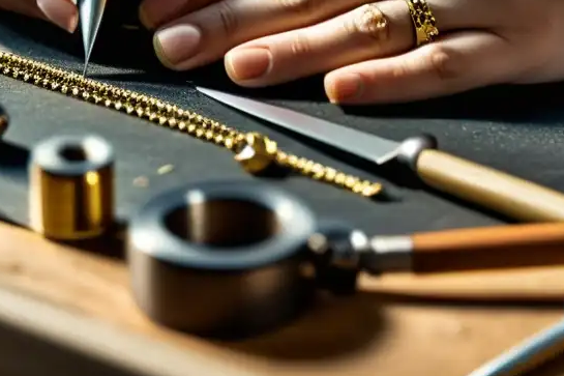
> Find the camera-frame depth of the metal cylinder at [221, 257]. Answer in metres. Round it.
0.54 metres
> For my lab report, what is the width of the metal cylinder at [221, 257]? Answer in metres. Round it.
0.04 metres
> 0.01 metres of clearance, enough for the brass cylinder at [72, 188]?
no
